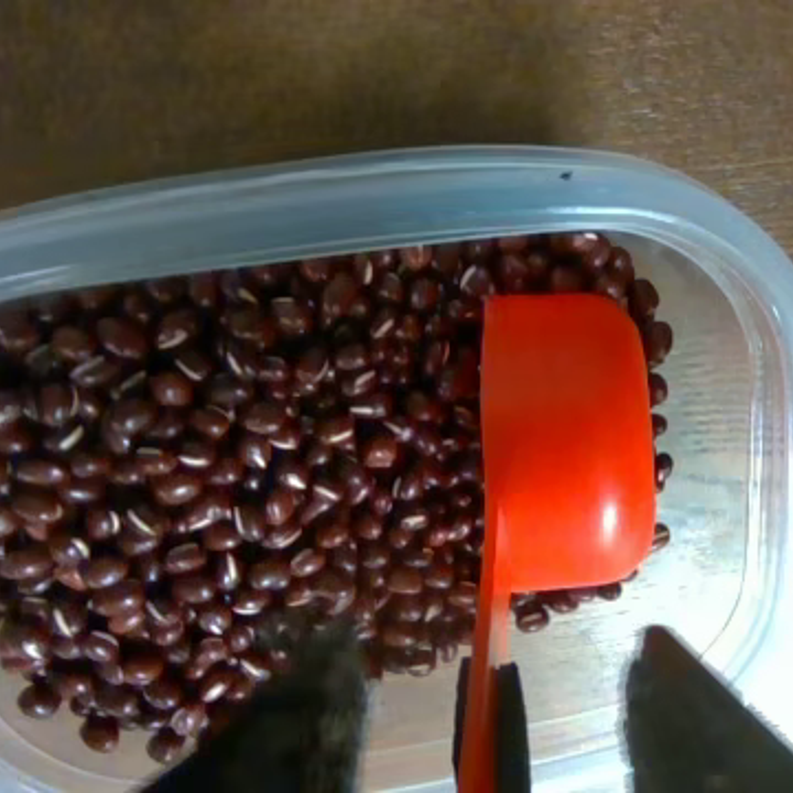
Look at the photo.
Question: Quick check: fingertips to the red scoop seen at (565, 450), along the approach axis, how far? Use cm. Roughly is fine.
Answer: 3 centimeters

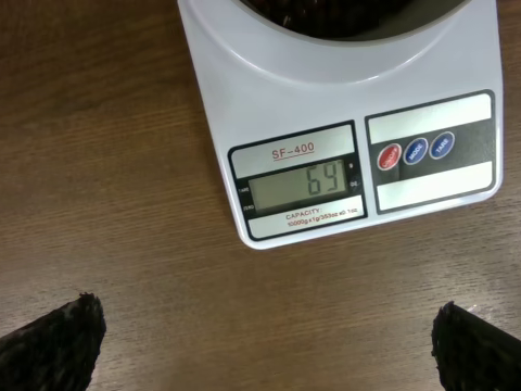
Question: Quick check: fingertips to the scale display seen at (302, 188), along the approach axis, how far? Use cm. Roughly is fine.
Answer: 11 centimeters

